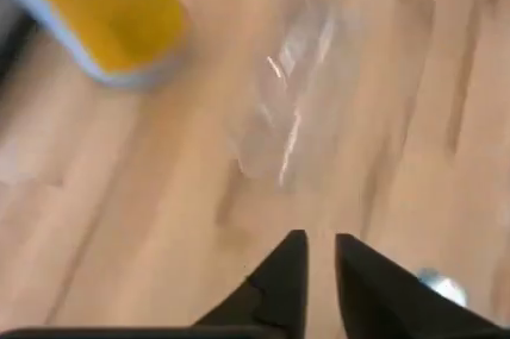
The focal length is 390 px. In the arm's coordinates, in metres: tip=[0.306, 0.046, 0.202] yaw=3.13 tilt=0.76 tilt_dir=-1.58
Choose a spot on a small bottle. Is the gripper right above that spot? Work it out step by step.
Small bottle: at (107, 6)
Where the gripper would land: (303, 309)
Offset right in the image: about -0.134 m
Offset up in the image: about 0.187 m
Image right, in the arm's axes = (cos(yaw), sin(yaw)) = (cos(3.13), sin(3.13)) = (-1.000, 0.012)
Image up, in the arm's axes = (-sin(yaw), cos(yaw)) = (-0.012, -1.000)
Move = offset right * image right + offset up * image up = -0.134 * (-1.000, 0.012) + 0.187 * (-0.012, -1.000) = (0.132, -0.189) m
New position = tip + move = (0.306, 0.046) + (0.132, -0.189) = (0.438, -0.143) m
Distance to move = sqrt(0.132^2 + (-0.189)^2) = 0.231 m
Lined up (within 0.02 m)? 0.231 >= 0.02, so no
